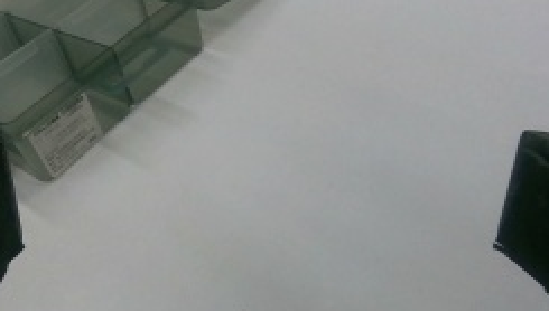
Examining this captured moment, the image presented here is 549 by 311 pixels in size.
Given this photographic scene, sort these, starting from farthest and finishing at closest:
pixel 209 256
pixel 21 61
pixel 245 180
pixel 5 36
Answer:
pixel 5 36 → pixel 21 61 → pixel 245 180 → pixel 209 256

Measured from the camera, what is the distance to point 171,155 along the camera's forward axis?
0.23 m

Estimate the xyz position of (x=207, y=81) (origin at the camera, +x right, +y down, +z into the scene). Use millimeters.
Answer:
(-39, -42, 273)

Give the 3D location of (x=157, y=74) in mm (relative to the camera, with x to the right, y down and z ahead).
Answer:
(-65, -45, 267)

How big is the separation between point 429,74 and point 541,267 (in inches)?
7.08

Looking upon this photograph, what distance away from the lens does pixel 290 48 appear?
287 millimetres

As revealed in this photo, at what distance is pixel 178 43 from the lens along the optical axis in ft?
0.89

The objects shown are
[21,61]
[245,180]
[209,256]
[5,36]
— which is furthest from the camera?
[5,36]

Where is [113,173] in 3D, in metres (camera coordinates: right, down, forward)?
(-0.079, 0.009, 0.230)

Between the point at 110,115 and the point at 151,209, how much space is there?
0.213 feet

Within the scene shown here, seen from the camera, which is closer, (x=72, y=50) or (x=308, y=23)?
(x=72, y=50)

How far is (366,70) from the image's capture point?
26.4cm

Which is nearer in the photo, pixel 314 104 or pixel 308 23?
pixel 314 104

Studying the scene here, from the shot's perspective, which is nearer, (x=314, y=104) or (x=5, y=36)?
(x=314, y=104)

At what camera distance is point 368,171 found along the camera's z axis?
21.5 centimetres

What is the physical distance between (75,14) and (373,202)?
188 mm

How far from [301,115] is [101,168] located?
0.10m

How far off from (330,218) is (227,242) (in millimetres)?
43

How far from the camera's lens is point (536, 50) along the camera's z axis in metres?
0.26

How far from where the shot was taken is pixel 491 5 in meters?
0.29

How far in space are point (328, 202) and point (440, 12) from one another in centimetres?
15.3

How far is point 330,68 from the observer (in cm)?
26.9

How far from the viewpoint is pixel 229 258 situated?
0.19m
